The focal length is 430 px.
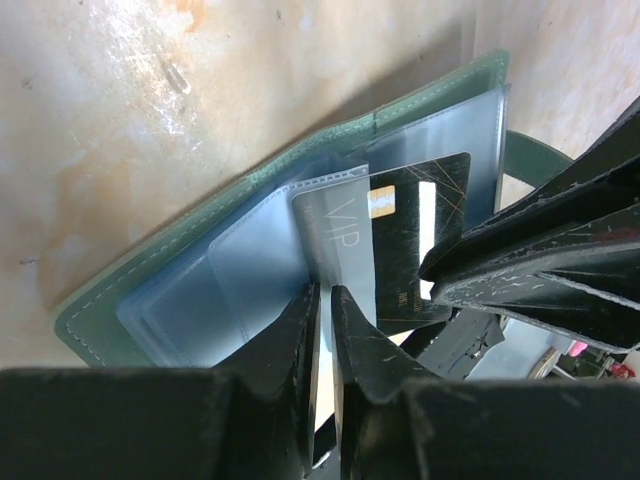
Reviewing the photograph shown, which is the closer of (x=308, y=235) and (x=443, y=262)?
(x=308, y=235)

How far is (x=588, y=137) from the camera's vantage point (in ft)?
1.115

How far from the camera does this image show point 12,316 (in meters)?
0.091

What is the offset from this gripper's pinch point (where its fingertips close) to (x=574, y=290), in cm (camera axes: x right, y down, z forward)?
(9.2, -0.1, 0.7)

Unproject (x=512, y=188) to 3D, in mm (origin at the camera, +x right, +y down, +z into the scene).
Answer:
(121, -32, 270)

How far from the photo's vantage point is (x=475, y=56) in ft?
0.564

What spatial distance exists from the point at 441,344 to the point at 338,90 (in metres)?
0.227

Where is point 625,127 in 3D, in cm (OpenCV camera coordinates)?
(10.3, -3.8, 14.3)

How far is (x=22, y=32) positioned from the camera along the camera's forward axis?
71 millimetres

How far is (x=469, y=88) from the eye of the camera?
146 millimetres

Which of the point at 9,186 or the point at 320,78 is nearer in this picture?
the point at 9,186

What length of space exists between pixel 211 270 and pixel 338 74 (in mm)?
66

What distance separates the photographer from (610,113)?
0.355 metres

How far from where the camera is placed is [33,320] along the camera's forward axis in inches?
3.72

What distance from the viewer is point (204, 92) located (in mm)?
99

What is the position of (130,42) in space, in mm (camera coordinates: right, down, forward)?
(-37, -38, 83)

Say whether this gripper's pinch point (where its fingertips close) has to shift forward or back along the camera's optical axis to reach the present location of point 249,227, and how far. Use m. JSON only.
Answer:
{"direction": "back", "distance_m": 0.028}

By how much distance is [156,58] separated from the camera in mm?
88

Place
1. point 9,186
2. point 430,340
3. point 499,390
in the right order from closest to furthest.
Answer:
point 499,390 < point 9,186 < point 430,340

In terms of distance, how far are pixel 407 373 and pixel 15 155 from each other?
82 mm

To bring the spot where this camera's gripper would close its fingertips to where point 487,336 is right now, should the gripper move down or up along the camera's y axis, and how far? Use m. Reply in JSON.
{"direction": "down", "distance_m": 0.061}

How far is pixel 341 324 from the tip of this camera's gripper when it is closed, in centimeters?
3.8

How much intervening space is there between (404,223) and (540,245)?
4.5 cm

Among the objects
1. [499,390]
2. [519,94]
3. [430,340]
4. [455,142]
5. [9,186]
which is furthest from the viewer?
[430,340]

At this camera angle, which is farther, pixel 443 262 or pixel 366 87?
pixel 443 262

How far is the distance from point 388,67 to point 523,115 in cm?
12.9

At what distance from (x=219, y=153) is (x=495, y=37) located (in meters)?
0.133
